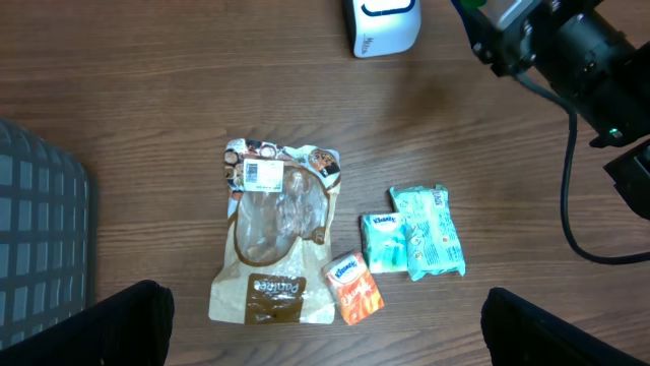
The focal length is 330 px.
Q1. i need the depth for the spot at (480, 340)
A1. I'd estimate 43.5 cm.

Q2. What distance is there between the grey gridded basket at (42, 234) and the brown snack bag at (274, 244)?
A2. Around 22.6 cm.

Q3. Find which of the grey gridded basket at (42, 234) and the brown snack bag at (274, 244) lies farther from the camera.
A3. The brown snack bag sits farther back.

Q4. The white barcode scanner at (384, 24) and the spot at (324, 56): distance?
A4. I get 9.5 cm.

Q5. Estimate the camera's range to the spot at (353, 330).
A5. 42.4 cm, roughly.

Q6. What's the extra depth of the spot at (337, 43) beyond the spot at (106, 317)?
A6. About 40.7 cm.

Q7. For this image, determine the depth of the white barcode scanner at (384, 24).
A7. I'd estimate 42.2 cm.

Q8. Distance of the spot at (22, 82) from the lens?
A8. It's 43.6 cm away.

